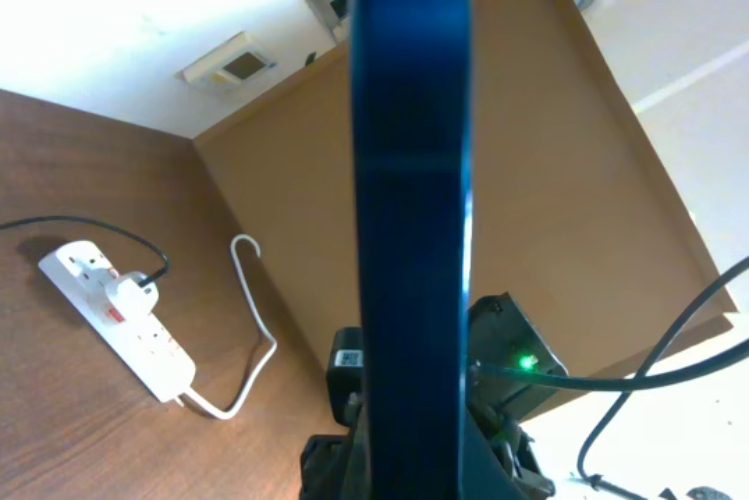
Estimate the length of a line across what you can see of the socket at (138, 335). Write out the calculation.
True size ~ 20.6 cm
Edge pixels: (60, 248), (187, 389)
Size in pixels = sqrt((187 - 60)**2 + (389 - 248)**2) = 190 px
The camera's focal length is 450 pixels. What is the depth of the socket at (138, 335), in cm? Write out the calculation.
Depth = focal length * true size / size in pixels = 450 * 20.6 / 190 = 48.8 cm
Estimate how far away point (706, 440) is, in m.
2.09
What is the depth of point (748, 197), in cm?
175.4
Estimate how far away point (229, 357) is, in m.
0.69
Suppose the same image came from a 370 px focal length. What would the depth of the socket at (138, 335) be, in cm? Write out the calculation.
Depth = focal length * true size / size in pixels = 370 * 20.6 / 190 = 40.1 cm
